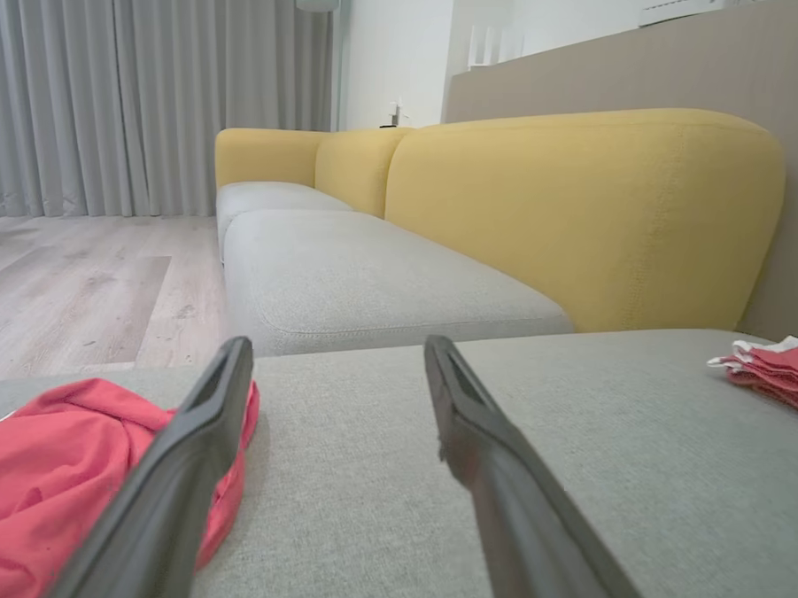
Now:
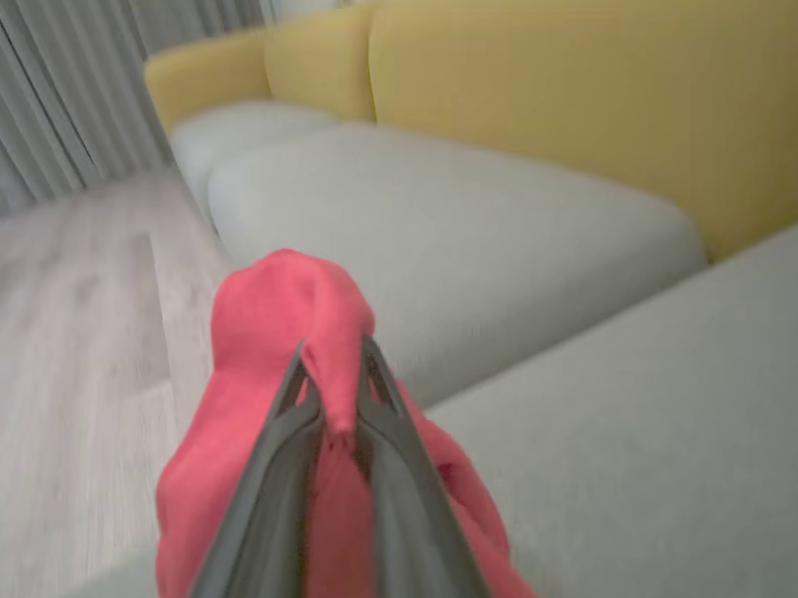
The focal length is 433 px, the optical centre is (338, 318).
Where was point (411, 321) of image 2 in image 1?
[318, 312]
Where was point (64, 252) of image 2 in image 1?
[92, 254]
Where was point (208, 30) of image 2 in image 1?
[282, 125]
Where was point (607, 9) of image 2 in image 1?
[540, 159]
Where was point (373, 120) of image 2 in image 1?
[380, 216]
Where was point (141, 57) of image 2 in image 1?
[219, 131]
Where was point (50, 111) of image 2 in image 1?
[130, 146]
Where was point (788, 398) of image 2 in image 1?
[519, 371]
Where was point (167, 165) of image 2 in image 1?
[210, 215]
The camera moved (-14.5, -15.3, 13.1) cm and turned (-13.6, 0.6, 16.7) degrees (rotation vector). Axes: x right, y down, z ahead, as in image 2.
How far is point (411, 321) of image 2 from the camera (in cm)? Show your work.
Match in image 1: (318, 312)
Lens distortion: small
Without the rotation = (318, 312) rotated by (13.6, -0.6, -16.7) degrees = (297, 215)
Shift in x = 297 − 411 = -114 px
Pixels from centre = 297 − 338 = -41 px
Depth = (focal length × move right − pixels from centre × move ahead) ÷ shift = (433 × (-14.5) − (-41) × 13.1) ÷ (-114) = (-6278.5 − (-537.1)) ÷ (-114) = -5741.4 ÷ (-114) = 50.4 cm
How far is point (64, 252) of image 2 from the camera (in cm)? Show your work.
Match in image 1: (92, 254)
Lens distortion: small
Without the rotation = (92, 254) rotated by (13.6, -0.6, -16.7) degrees = (51, 225)
Shift in y = 225 − 252 = -27 px
Pixels from centre = 225 − 318 = -93 px
Depth = (focal length × move down − pixels from centre × move ahead) ÷ shift = (433 × (-15.3) − (-93) × 13.1) ÷ (-27) = (-6624.9 − (-1218.3)) ÷ (-27) = -5406.6 ÷ (-27) = 200.2 cm
